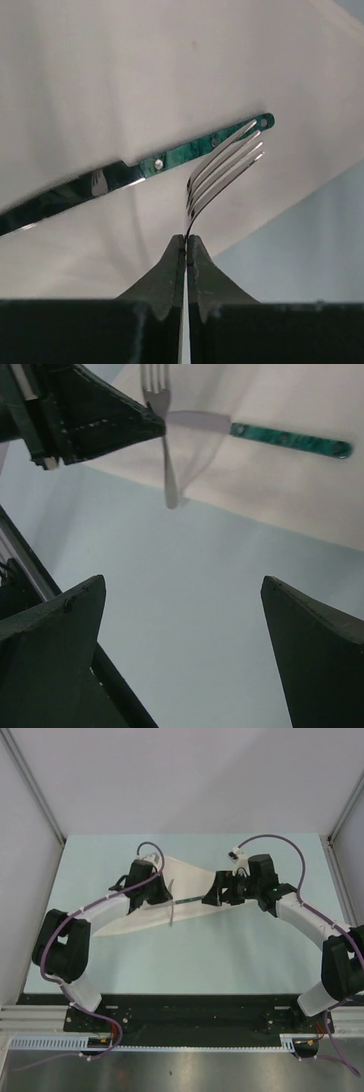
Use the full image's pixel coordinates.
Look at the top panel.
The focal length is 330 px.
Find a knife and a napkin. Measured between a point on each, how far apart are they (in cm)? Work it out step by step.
Knife: pixel (111, 176), depth ≈ 20.7 cm
Napkin: pixel (69, 76), depth ≈ 18.9 cm
Gap in the image plane ≈ 6.0 cm
Depth gap = 20.7 − 18.9 = 1.8 cm
Straight-line distance = √(gap in the image plane² + depth gap²) = √(6.0² + 1.8²) = 6.3 cm
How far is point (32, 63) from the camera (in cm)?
18.0
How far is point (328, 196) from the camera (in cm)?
30.9
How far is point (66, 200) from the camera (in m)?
0.196
